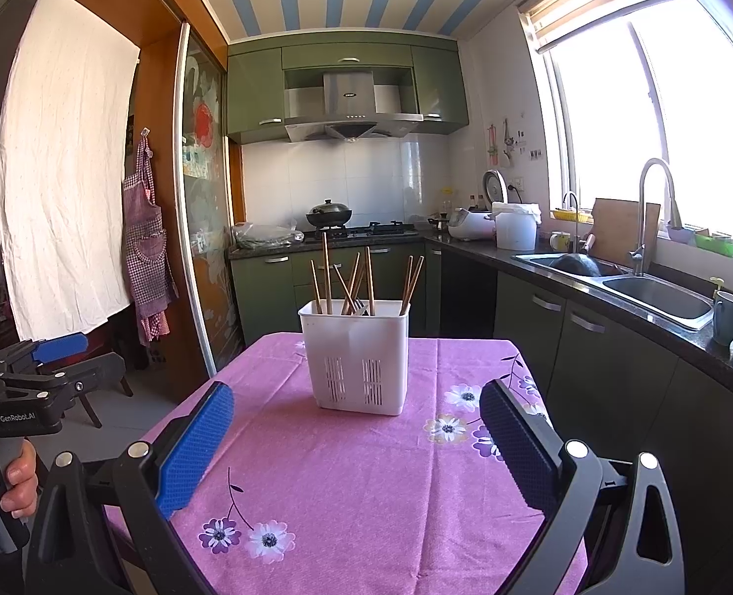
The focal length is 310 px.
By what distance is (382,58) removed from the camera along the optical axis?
168.4 centimetres

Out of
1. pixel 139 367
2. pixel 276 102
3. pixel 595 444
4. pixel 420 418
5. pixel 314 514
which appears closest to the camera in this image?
pixel 314 514

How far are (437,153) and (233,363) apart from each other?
2.387 meters

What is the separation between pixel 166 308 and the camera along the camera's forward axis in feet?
4.288

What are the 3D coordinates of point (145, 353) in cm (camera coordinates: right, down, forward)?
(-172.2, 43.2, 190.0)

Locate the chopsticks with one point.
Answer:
(370, 282)

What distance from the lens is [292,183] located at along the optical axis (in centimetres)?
222.6

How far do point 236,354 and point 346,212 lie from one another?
1207 mm

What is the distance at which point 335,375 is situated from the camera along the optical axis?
41.1 centimetres

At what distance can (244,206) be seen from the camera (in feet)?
7.204

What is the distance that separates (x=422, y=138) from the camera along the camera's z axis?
2.282 m

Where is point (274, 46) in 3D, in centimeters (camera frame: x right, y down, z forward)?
(-62.2, -179.1, 153.6)

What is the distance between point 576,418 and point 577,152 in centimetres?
137.2

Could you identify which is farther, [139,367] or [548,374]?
[139,367]

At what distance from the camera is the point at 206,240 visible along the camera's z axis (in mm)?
1492

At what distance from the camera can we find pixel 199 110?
1.298m

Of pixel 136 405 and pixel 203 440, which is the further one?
pixel 136 405

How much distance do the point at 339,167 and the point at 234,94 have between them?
1008mm
